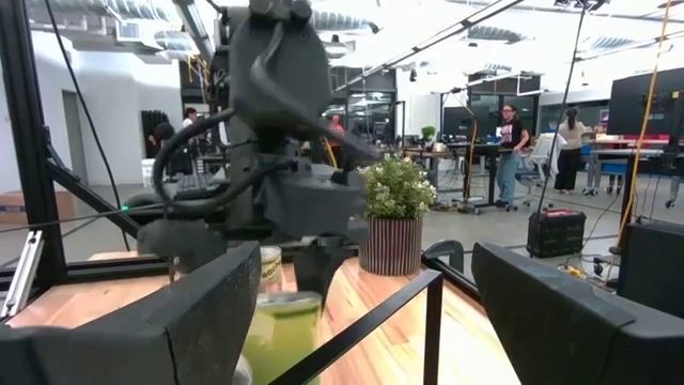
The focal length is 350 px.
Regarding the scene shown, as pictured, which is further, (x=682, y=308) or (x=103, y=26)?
(x=103, y=26)

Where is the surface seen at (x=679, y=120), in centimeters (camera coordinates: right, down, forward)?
(205.8, -44.6, 208.2)

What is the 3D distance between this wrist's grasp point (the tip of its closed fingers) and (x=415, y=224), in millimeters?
588

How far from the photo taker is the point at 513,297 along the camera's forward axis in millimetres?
87

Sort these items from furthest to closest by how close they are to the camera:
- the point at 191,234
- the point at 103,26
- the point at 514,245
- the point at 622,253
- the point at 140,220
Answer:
the point at 103,26 > the point at 514,245 > the point at 622,253 > the point at 140,220 > the point at 191,234

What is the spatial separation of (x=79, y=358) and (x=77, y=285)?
0.776 meters

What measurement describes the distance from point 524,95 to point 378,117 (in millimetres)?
2071

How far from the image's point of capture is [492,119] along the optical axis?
4892 millimetres

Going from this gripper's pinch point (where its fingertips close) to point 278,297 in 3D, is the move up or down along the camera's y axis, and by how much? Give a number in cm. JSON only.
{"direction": "down", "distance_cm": 6.0}

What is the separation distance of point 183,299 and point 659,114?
9.864ft

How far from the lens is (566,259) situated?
2.977 metres

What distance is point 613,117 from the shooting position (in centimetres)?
253.7

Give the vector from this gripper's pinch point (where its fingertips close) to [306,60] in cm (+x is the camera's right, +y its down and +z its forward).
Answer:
(-3.1, -9.8, 9.8)

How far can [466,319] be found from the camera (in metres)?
0.522

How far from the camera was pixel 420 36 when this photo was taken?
478.1cm

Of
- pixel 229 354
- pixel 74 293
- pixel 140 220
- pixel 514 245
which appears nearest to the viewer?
pixel 229 354

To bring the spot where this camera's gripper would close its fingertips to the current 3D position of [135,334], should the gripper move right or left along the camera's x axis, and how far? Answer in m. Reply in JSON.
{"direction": "left", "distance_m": 0.043}

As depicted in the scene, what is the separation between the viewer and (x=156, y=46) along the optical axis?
4.436 metres

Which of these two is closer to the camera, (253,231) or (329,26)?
(253,231)

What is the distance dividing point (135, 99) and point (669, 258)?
562.8 cm

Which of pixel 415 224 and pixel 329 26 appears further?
pixel 329 26

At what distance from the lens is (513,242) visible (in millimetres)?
3098

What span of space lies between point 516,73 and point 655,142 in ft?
9.808

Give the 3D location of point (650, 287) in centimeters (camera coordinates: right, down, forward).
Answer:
(178.4, 53.5, 197.0)

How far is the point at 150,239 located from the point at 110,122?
215.35 inches

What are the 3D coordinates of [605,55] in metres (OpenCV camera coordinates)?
(3.589, -1.875, 4.629)

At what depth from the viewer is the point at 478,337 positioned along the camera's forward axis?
0.474 m
